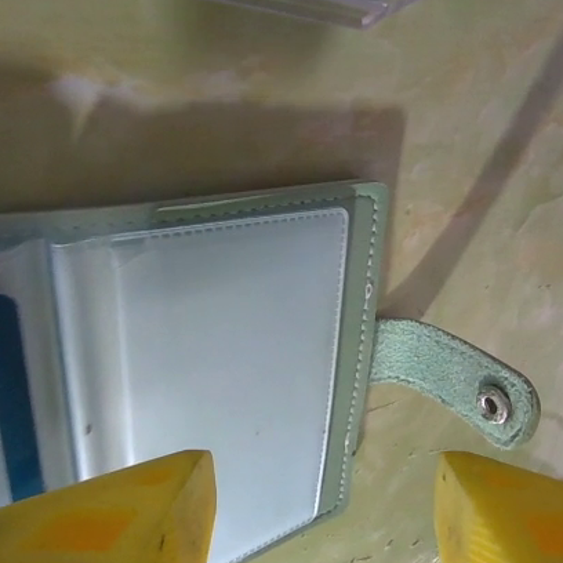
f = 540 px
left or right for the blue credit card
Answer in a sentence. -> In the photo, the blue credit card is found to the left of the gripper.
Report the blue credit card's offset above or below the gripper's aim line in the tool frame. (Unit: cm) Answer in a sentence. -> Aligning the fingers with the blue credit card, as seen in the wrist camera, takes a vertical move of 1.4cm up.
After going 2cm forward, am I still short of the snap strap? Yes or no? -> Yes.
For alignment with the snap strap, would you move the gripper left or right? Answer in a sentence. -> To reach the snap strap, the hand has to go right.
